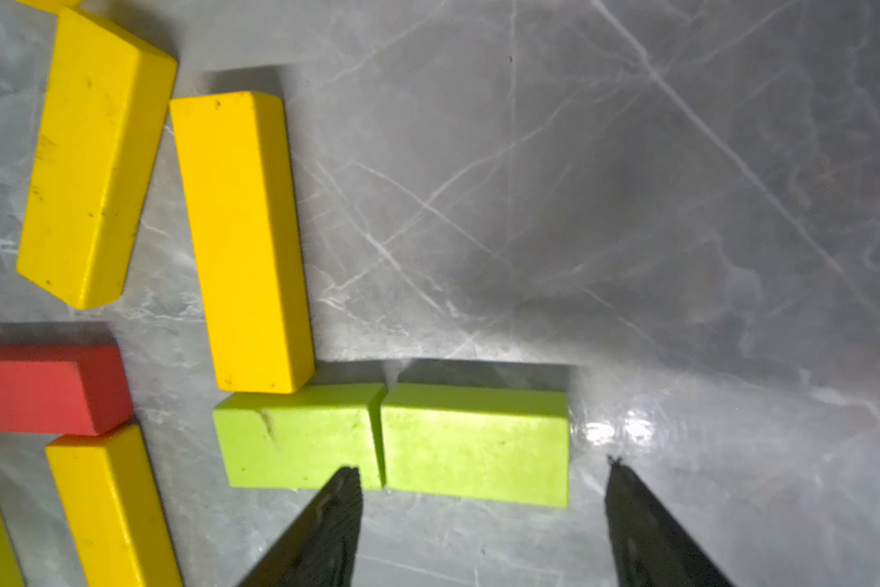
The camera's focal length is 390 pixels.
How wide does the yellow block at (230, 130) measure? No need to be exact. 33 mm
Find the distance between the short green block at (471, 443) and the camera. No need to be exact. 125 mm
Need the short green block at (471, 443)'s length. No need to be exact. 59 mm
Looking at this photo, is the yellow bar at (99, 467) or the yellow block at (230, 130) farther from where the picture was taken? the yellow bar
